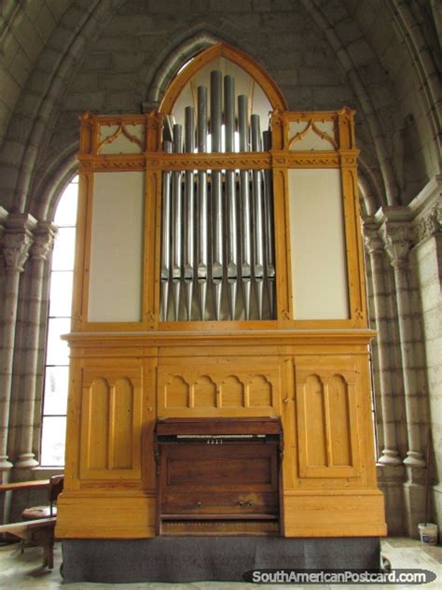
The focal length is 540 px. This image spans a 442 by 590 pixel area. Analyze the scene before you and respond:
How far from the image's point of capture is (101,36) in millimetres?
8242

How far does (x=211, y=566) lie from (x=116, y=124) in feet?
14.5

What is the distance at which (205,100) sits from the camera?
5914 mm

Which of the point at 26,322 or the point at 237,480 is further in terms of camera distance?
the point at 26,322

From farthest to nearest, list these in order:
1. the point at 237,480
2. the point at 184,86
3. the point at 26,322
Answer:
the point at 26,322 > the point at 184,86 > the point at 237,480

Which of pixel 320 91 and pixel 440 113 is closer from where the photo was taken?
pixel 440 113

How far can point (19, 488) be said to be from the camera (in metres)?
6.40

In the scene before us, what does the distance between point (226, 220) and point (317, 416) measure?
2.10m

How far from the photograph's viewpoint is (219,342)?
16.6 feet

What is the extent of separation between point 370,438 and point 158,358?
6.87ft

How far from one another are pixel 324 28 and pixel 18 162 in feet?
16.0

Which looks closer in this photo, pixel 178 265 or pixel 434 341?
pixel 178 265

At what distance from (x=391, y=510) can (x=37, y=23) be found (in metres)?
8.11

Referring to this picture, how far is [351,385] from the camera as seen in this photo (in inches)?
196

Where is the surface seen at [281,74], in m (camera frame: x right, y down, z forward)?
(0.90, -3.30, 8.04)

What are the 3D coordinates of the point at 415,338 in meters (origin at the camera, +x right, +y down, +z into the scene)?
(2.54, 0.57, 7.03)

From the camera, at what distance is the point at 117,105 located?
26.3 ft

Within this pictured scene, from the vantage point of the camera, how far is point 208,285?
17.4ft

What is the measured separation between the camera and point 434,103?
21.4 feet

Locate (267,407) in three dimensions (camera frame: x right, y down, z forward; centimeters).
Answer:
(43, 104, 495)

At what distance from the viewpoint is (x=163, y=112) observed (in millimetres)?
5750

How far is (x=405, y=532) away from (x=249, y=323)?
3.71 m

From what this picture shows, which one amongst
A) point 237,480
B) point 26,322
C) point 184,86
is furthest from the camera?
point 26,322
